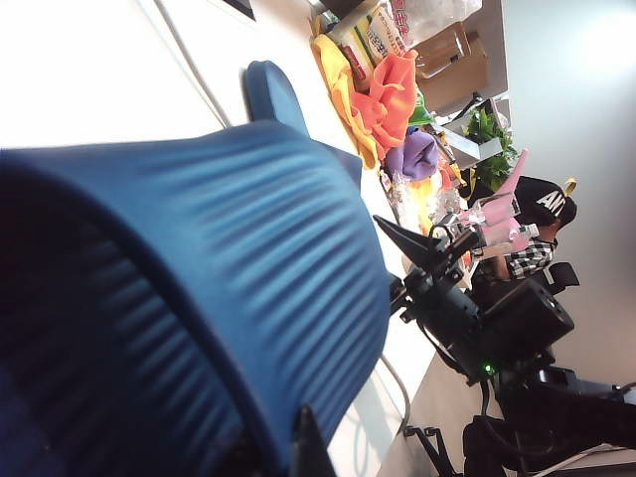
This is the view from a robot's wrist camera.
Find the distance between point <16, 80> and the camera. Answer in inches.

About 10.1 inches from the camera.

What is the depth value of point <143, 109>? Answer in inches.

About 13.7 inches from the camera.

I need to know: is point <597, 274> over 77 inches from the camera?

yes

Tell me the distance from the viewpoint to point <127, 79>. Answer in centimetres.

Maybe 34.3 centimetres.

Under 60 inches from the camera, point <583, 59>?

no

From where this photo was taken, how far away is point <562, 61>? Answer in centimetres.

Close to 294.3 centimetres.

